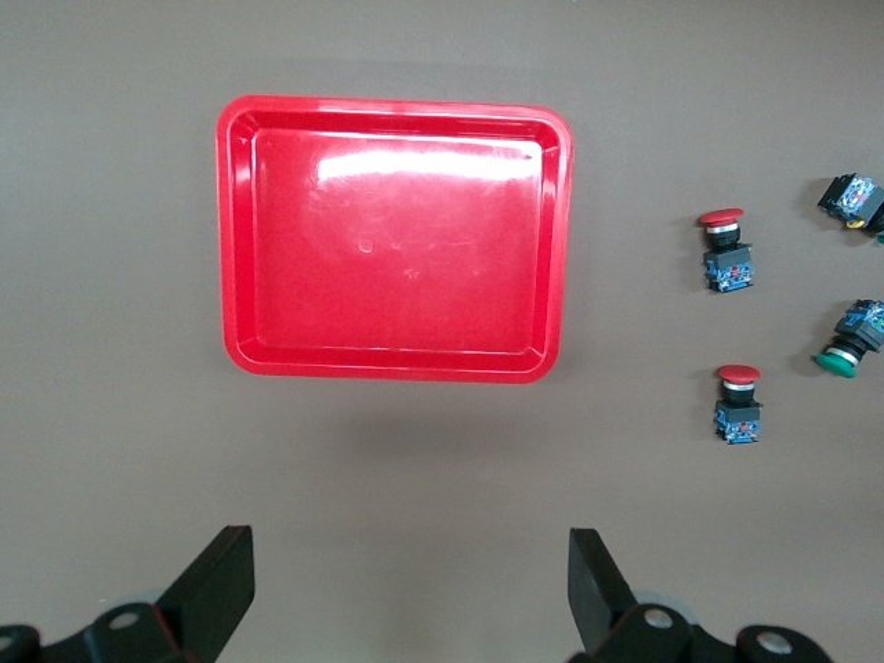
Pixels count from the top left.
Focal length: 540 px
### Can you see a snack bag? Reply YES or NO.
NO

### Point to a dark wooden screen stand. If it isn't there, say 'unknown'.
unknown

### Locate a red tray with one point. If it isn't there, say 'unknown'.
(553, 234)

